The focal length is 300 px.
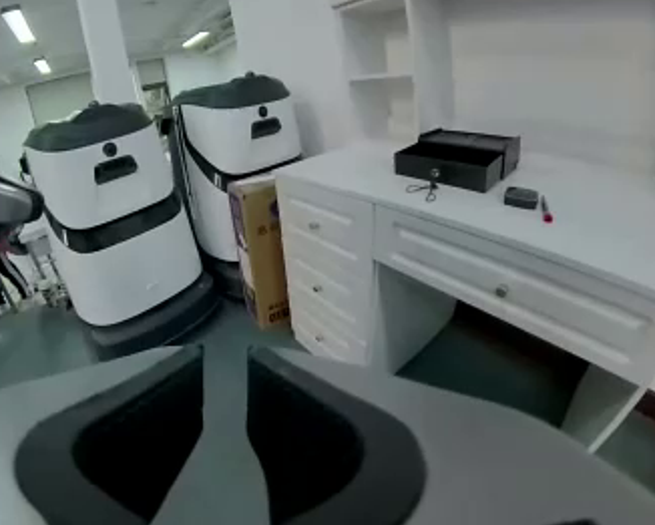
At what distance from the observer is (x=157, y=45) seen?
3001mm

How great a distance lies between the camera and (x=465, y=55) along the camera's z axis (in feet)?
2.825

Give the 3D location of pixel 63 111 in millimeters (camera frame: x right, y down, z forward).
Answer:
(-3897, -2222, 3029)

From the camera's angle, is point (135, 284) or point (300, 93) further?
point (300, 93)

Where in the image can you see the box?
(459, 161)

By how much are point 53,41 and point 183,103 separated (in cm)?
424.8

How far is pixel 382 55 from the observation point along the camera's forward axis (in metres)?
1.036

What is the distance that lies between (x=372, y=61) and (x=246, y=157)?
0.639 m

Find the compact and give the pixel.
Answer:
(523, 198)

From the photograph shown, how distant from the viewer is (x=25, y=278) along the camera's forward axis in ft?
5.322

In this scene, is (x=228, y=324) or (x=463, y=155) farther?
(x=228, y=324)

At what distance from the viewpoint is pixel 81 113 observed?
2.329 ft

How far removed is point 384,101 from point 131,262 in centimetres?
117.1

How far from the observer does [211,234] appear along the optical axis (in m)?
1.353

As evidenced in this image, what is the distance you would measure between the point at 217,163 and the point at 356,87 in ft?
2.095

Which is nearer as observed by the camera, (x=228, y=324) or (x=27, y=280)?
(x=228, y=324)

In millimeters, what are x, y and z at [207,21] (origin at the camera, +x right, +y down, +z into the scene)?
(-1472, -3365, 3167)

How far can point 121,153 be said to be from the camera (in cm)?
82.4

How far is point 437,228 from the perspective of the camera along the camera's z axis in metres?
0.586
